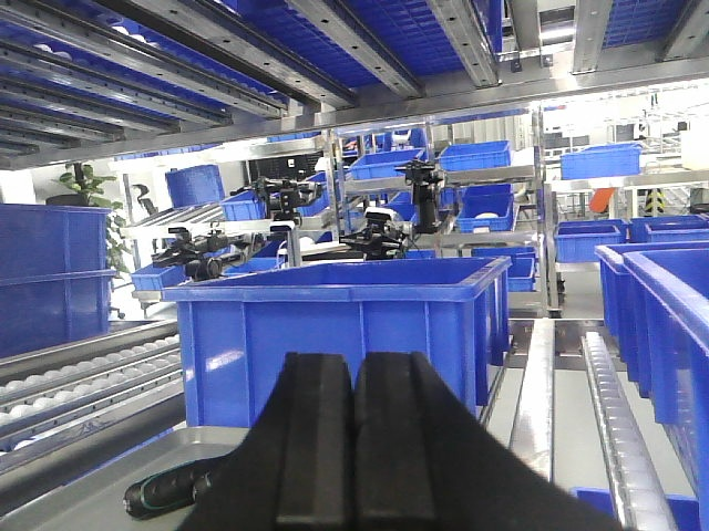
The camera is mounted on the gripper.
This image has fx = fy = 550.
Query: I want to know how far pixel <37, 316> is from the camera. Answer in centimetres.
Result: 123 centimetres.
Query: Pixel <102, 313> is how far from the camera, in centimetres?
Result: 138 centimetres.
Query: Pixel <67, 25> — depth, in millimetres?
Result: 685 millimetres.
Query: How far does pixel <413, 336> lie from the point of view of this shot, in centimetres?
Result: 52 centimetres.
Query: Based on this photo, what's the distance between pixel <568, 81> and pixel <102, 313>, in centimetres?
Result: 118 centimetres.
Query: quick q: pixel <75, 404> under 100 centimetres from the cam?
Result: Yes.
